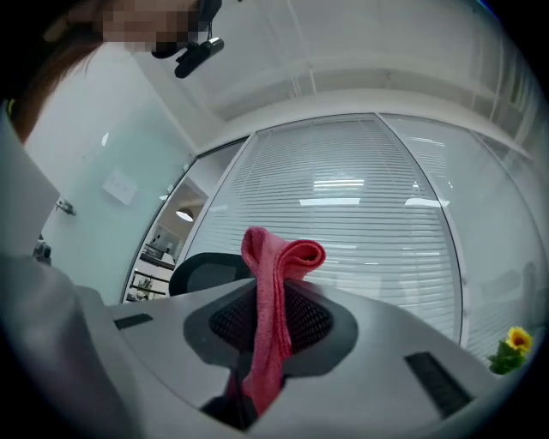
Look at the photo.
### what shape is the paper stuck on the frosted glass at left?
It's roughly rectangular, tilted at an angle.

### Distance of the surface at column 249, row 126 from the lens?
1.265 metres.

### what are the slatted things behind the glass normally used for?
blocking light and giving privacy

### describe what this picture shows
A fisheye wrist-camera view of a pinkish-red cloth held up between dark gripper fingers, in an office with glass partitions, white blinds and a yellow flower at the right.

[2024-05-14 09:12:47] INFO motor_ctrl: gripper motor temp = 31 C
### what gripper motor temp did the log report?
The log reported a gripper motor temp of 31 C.

